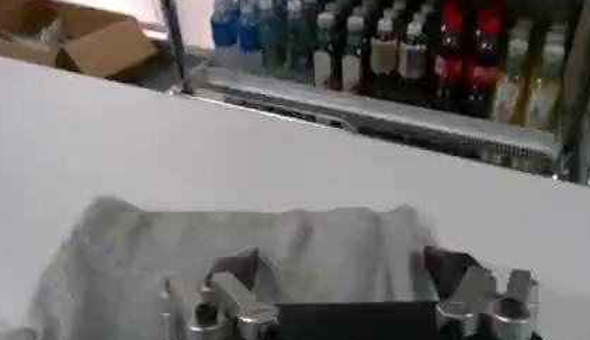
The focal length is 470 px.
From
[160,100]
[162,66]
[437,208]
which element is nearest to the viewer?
[437,208]

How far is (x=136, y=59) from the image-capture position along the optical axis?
201.3 centimetres

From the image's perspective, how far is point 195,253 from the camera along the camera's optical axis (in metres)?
0.233

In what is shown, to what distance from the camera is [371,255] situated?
22.4cm

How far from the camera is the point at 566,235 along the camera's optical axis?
0.738 ft

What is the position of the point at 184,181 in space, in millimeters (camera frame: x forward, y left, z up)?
(278, 64, -7)

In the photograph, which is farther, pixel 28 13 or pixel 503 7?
pixel 28 13

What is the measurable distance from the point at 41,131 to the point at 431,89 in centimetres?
89.0

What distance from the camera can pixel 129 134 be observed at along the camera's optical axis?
323 mm

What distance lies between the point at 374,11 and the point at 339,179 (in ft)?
3.057

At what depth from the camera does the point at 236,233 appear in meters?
0.242

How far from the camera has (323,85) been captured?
45.67 inches

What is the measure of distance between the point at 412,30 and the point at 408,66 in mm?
81

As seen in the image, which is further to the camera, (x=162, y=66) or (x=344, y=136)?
(x=162, y=66)

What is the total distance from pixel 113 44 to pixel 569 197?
6.584 ft

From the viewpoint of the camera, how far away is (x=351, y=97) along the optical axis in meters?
1.090

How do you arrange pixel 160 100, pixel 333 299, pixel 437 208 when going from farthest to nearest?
pixel 160 100 → pixel 437 208 → pixel 333 299

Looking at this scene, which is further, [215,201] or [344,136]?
[344,136]

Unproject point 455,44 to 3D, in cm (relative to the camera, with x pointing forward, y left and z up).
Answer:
(95.3, -34.0, 26.5)

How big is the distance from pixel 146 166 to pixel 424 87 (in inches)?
34.81

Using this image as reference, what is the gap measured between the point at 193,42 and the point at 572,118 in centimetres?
166.6

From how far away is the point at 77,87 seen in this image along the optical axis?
383 millimetres

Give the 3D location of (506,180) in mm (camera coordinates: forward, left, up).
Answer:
(262, -123, -6)
